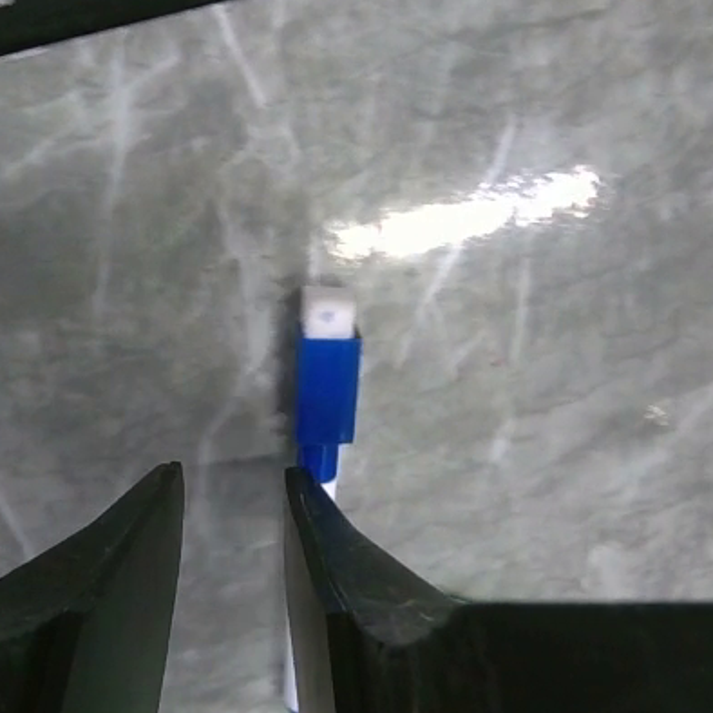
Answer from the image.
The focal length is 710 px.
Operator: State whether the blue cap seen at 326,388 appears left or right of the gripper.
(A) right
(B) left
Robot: A
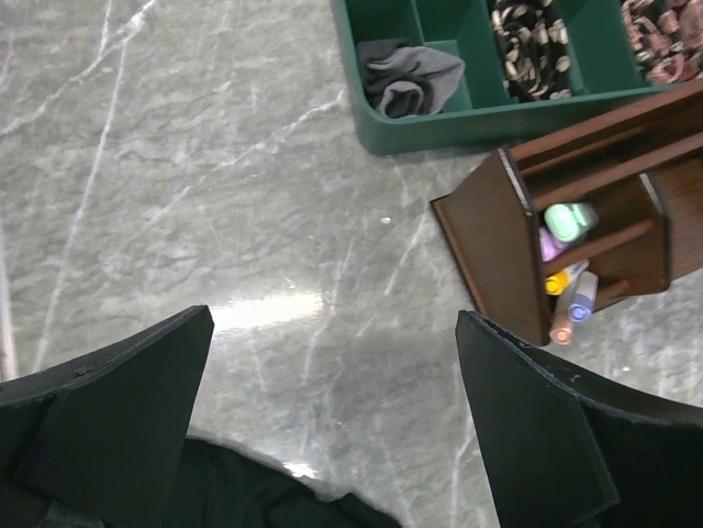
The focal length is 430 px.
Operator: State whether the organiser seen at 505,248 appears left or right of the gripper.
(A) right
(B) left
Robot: A
